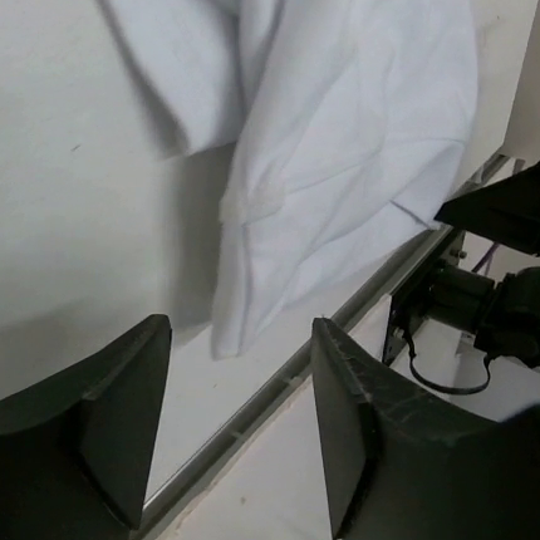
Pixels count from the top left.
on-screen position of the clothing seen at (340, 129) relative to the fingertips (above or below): above
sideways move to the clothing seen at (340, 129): 0.040 m right
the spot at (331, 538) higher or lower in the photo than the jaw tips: lower
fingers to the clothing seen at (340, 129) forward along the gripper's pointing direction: 0.098 m
